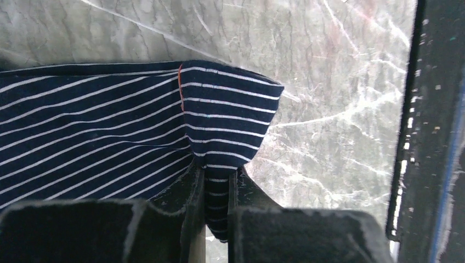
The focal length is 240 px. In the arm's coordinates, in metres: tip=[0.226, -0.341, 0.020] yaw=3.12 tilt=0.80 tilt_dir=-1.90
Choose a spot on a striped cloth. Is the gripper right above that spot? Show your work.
Striped cloth: at (110, 126)
Where the gripper would land: (218, 156)
Error right in the picture ≈ -0.064 m
Error up in the picture ≈ 0.023 m
Picture right, in the arm's axes = (cos(yaw), sin(yaw)) = (cos(3.12), sin(3.12)) = (-1.000, 0.022)
Picture up, in the arm's axes = (-sin(yaw), cos(yaw)) = (-0.022, -1.000)
Move = error right × picture right + error up × picture up = -0.064 × (-1.000, 0.022) + 0.023 × (-0.022, -1.000) = (0.063, -0.024) m
Target = tip + move = (0.226, -0.341) + (0.063, -0.024) = (0.289, -0.365) m
Distance to move = √(0.063² + (-0.024)²) = 0.067 m
Lined up (within 0.02 m)? 0.067 ≥ 0.02, so no
